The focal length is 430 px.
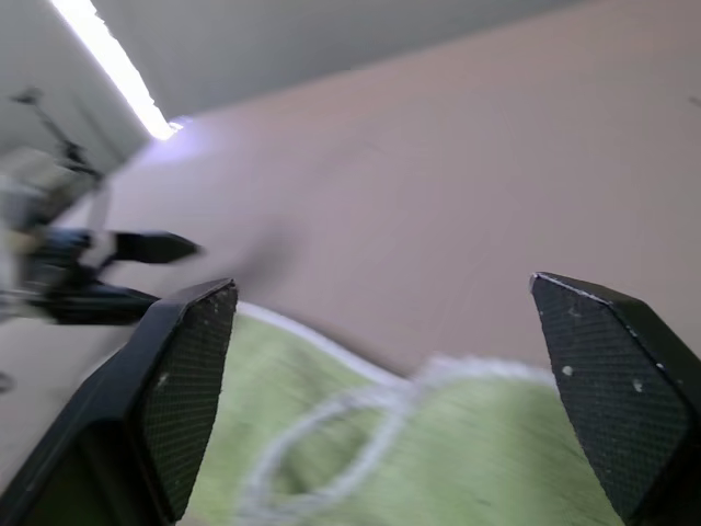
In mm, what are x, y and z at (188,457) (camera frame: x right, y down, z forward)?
(-27, 33, 73)

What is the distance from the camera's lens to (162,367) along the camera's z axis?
6.4 centimetres

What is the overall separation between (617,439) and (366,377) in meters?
0.162

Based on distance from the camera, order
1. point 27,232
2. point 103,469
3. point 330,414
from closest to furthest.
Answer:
point 103,469 → point 330,414 → point 27,232

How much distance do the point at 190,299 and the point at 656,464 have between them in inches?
3.10

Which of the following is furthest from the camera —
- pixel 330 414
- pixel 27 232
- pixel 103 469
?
pixel 27 232

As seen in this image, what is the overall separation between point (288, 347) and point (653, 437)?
0.720 feet

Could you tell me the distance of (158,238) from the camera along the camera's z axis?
0.366 m

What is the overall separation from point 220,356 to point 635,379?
0.076 metres

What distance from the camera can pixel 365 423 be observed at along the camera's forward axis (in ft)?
0.670

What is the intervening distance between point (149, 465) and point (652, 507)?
0.074 metres

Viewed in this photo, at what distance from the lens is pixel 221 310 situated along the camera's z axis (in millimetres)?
93

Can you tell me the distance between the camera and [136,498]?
2.37 inches

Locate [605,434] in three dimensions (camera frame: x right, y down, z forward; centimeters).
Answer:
(4.5, 3.0, 7.4)

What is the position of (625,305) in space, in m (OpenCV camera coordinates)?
(0.049, 0.007, 0.074)

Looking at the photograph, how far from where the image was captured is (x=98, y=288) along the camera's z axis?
1.040ft

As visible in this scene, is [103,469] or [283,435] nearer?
[103,469]

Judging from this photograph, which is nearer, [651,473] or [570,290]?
[651,473]

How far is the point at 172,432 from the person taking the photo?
0.067m

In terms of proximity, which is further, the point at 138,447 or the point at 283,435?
the point at 283,435

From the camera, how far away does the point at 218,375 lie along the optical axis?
89 mm

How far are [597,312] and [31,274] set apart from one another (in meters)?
0.345

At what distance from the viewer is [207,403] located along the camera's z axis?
0.272 feet
